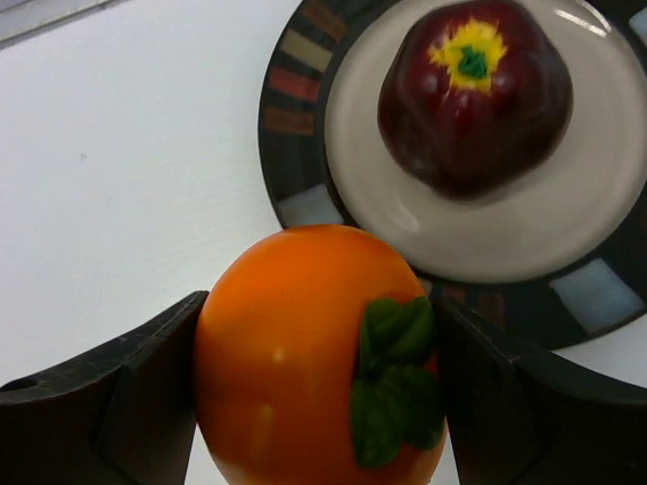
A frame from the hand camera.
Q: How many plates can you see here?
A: There is one plate.
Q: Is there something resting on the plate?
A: Yes, there is.
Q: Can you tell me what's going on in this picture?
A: A black gripper holds a shiny orange fruit-like object with green leaves over a white surface, next to a dark-rimmed plate with a dark red fruit-like object on it.
Q: I need the actual distance from the orange fruit @ (x=309, y=368) to the plate @ (x=302, y=83), not the on-screen one. In inches, please.
A: roughly 6.7 inches
